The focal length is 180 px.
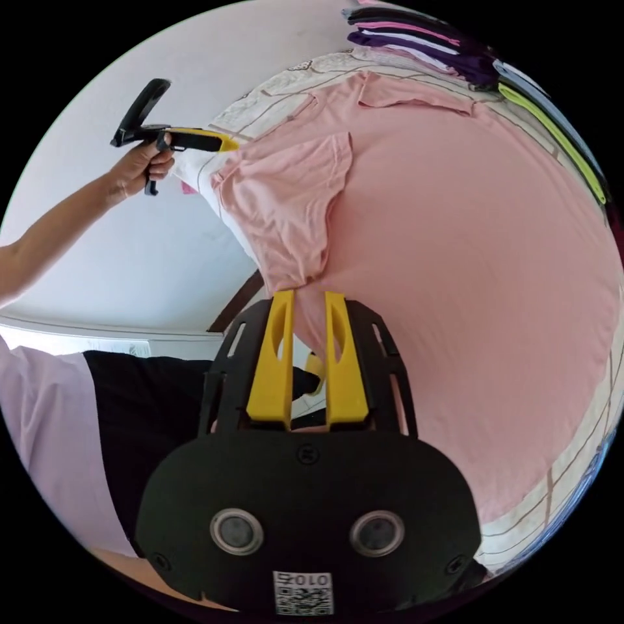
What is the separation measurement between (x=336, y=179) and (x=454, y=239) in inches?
5.35

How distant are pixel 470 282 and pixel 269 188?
25.2 cm

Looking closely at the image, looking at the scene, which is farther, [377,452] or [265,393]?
[265,393]

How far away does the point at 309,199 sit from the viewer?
177 millimetres

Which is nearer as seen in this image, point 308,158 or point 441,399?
point 441,399

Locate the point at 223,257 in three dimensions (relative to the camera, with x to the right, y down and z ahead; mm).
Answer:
(-444, -309, 816)

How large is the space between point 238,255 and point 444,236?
936mm

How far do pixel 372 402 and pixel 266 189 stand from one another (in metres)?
0.263

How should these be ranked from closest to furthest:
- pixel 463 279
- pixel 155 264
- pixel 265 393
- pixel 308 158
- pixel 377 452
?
pixel 377 452, pixel 265 393, pixel 463 279, pixel 308 158, pixel 155 264

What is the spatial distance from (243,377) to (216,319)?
1.242 metres

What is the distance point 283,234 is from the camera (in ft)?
0.630

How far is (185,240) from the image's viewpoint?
23.42 inches

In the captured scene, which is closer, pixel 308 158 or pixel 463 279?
pixel 463 279

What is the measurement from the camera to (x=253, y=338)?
0.085 m

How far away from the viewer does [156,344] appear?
76.1cm

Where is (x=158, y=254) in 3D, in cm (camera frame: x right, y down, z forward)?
(-62.0, -26.2, 54.8)

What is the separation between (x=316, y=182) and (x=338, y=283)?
0.415 ft

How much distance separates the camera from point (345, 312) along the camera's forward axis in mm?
101

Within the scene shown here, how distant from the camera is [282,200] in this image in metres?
0.192

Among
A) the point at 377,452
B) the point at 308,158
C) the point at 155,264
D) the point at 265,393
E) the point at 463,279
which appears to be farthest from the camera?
the point at 155,264

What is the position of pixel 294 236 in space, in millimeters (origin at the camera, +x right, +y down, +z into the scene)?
(-19, -89, 184)

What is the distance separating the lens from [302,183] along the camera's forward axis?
0.182 metres

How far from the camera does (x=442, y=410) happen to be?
0.119 meters
